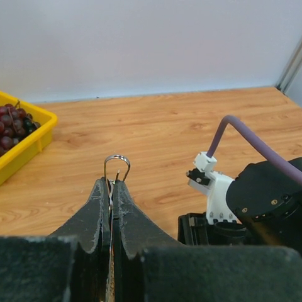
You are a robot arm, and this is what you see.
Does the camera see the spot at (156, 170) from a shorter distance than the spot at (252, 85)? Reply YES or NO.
YES
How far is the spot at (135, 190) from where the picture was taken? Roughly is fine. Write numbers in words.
fifty-one centimetres
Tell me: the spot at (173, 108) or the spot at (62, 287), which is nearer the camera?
the spot at (62, 287)
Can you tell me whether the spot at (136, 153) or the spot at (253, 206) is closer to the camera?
the spot at (253, 206)
